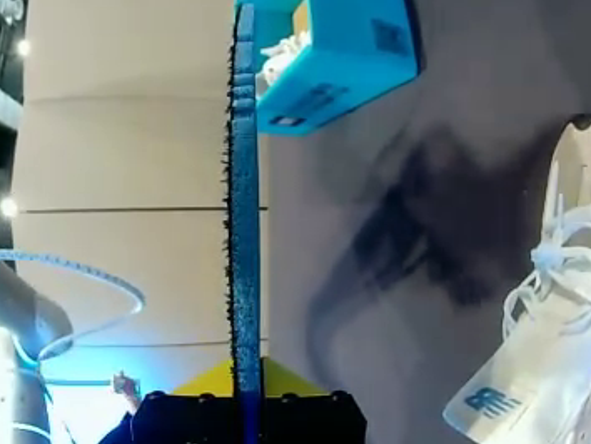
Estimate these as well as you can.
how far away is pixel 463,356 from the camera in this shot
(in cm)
From the lens, pixel 463,356 is about 31.6 centimetres away.

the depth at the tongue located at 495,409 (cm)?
From the lens, the tongue located at 495,409 is about 11.9 centimetres away.

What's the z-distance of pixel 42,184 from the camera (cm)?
Seen from the camera, pixel 42,184 lies at a depth of 150.6 centimetres.

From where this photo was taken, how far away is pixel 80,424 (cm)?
The camera is separated from pixel 80,424 by 135.7 centimetres.

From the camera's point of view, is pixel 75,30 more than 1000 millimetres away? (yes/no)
Yes

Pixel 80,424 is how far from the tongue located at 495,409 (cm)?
The 3D distance between the tongue located at 495,409 and pixel 80,424 comes to 197.8 centimetres.

